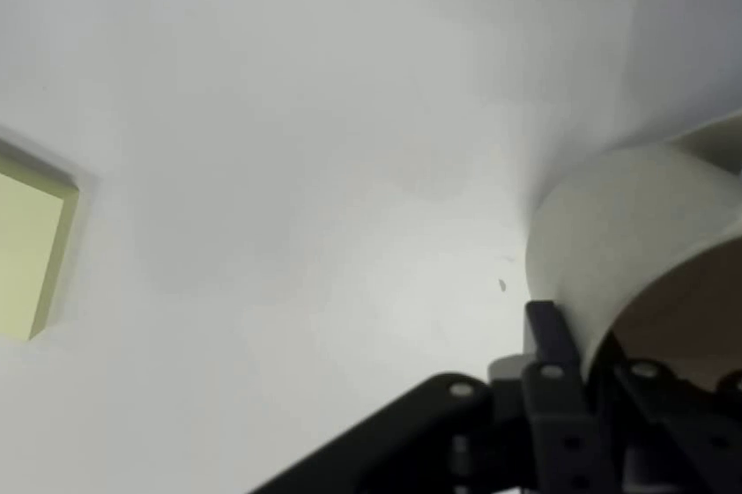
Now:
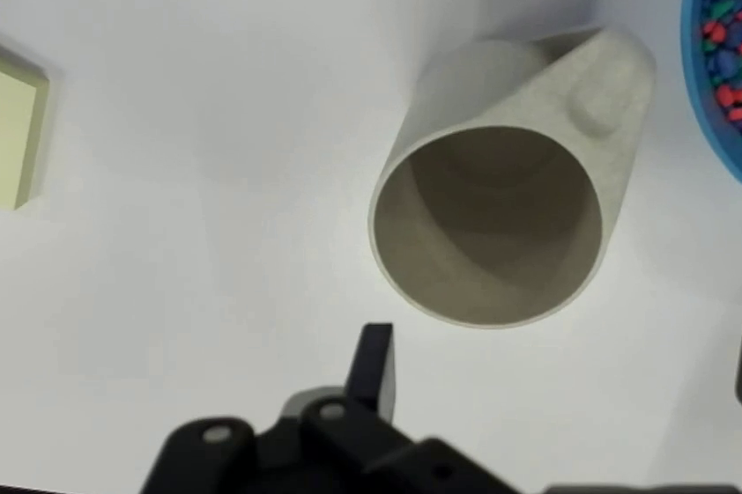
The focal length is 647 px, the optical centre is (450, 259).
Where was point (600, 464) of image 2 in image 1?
out of view
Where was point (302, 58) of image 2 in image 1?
[393, 159]
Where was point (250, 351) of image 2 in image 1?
out of view
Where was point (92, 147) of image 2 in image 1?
[127, 265]
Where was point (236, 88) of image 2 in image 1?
[308, 195]
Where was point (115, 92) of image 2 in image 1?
[159, 202]
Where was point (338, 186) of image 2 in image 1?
[426, 307]
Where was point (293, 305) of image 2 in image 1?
hidden
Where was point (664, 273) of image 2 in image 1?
out of view
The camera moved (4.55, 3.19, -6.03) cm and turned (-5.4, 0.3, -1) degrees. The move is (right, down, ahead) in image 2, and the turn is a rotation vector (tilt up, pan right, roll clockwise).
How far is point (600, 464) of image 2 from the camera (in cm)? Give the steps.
Same point in image 1: out of view, so can't triangulate
Estimated depth: about 43.0 cm
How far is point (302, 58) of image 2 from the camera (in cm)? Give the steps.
Same point in image 1: (393, 159)
Lens distortion: small
Without the rotation = (393, 159) rotated by (5.4, -0.3, 1) degrees = (391, 94)
Parallax in x = 391 - 302 = 89 px
Pixels from centre = 391 - 450 = -59 px
Depth = (focal length * move right - pixels from centre * move ahead) / parallax = (647 * 4.55 - (-59) * (-6.03)) / 89 = (2943.85 - 355.77) / 89 = 2588.08 / 89 = 29.1 cm
